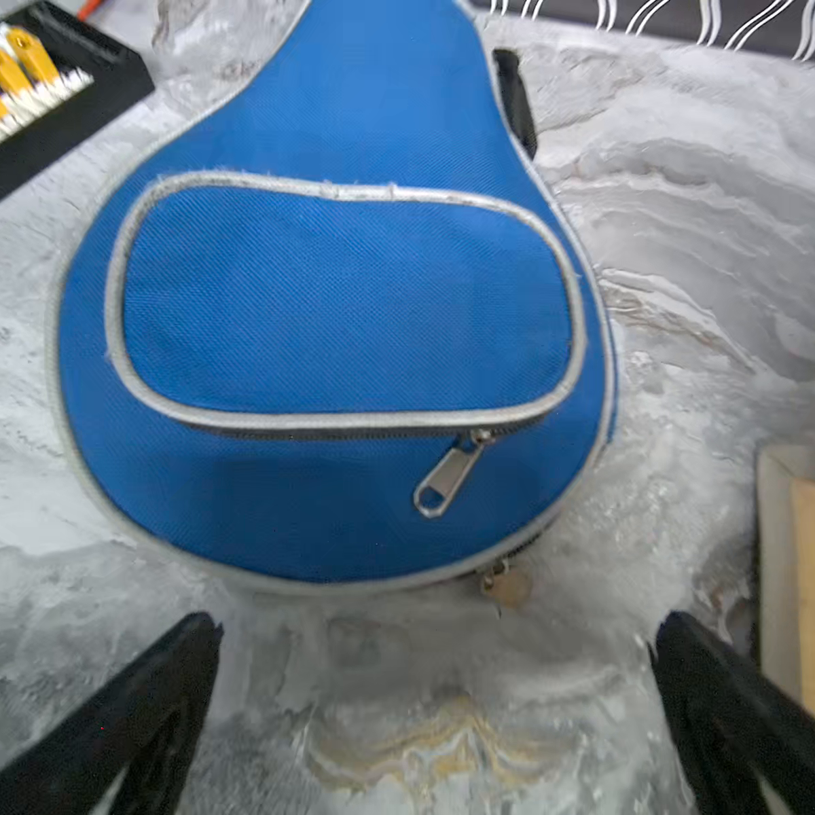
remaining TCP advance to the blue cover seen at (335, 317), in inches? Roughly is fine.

The forward offset of the blue cover seen at (335, 317) from the gripper's fingertips along the gripper's pointing direction is 3 in.

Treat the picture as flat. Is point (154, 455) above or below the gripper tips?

In the picture, point (154, 455) is above the gripper tips.

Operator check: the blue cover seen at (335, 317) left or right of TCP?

Aligning the TCP with the blue cover seen at (335, 317) requires a shift to the left.

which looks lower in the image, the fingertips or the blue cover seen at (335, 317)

In the image, the fingertips appear lower than the blue cover seen at (335, 317).

